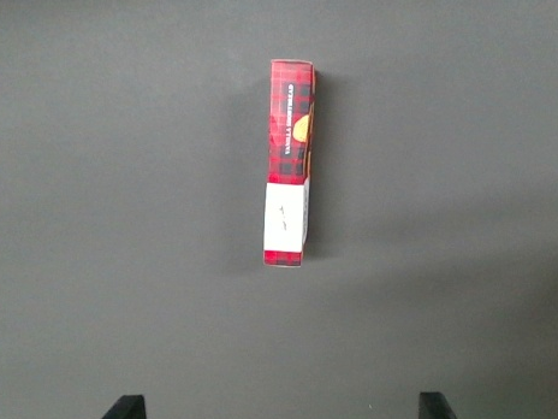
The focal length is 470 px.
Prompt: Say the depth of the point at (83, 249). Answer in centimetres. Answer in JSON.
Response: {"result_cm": 64.3}

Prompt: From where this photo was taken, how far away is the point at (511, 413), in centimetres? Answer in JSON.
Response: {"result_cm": 62.2}

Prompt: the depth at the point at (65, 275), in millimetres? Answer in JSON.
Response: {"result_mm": 655}

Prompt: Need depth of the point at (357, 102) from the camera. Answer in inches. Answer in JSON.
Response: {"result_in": 22.1}

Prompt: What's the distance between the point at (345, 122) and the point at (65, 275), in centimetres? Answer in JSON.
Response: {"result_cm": 43.0}

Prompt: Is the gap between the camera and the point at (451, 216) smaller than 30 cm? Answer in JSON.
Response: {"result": false}

